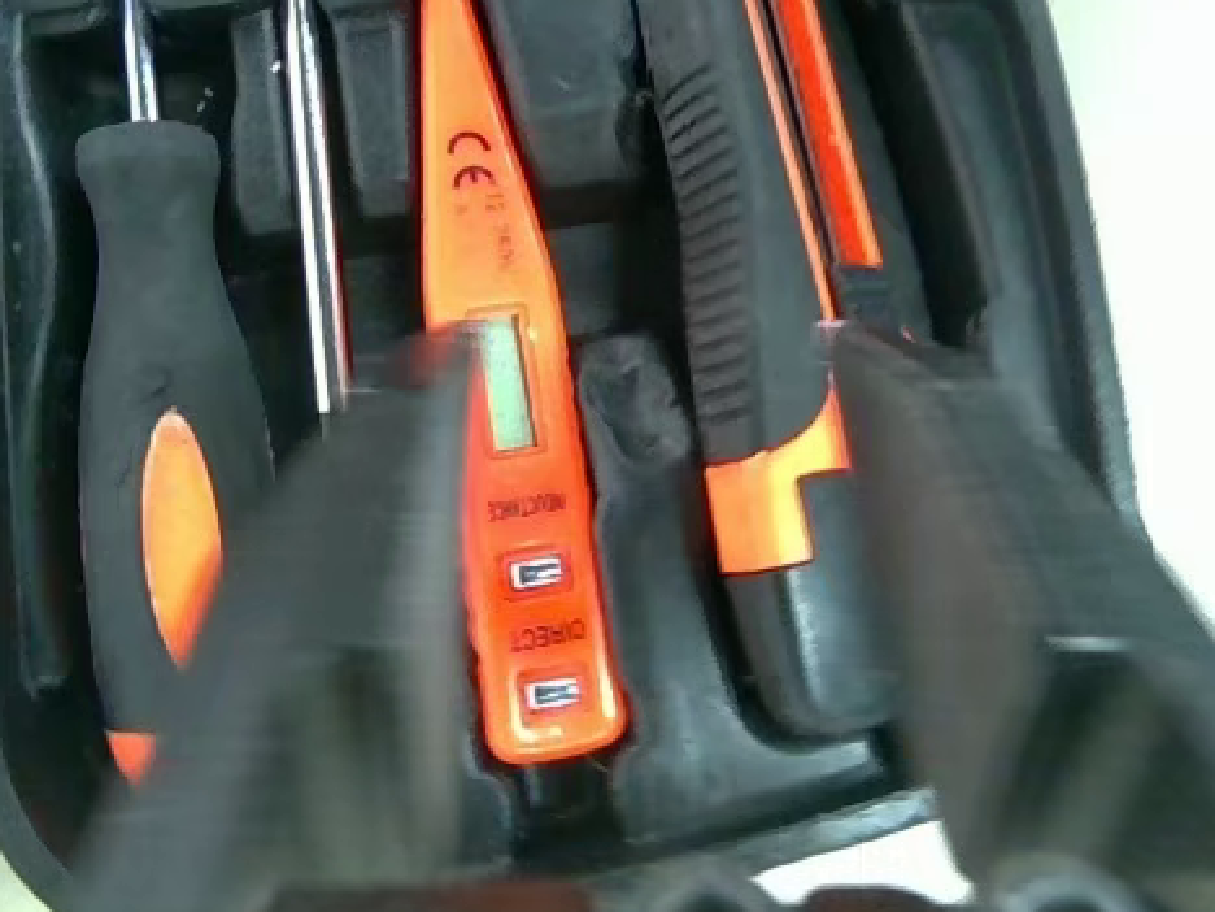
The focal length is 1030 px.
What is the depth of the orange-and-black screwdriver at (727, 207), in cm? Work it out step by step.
Actual size ≈ 1.6 cm
Edges: (678, 215), (812, 195)
Size in the image = sqrt((812 - 678)^2 + (215 - 195)^2) = 135 px
Depth = focal length * actual size / size in the image = 1030 * 1.6 / 135 = 12.2 cm
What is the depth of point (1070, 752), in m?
0.069
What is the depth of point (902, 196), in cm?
13.9
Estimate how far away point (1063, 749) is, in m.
0.069
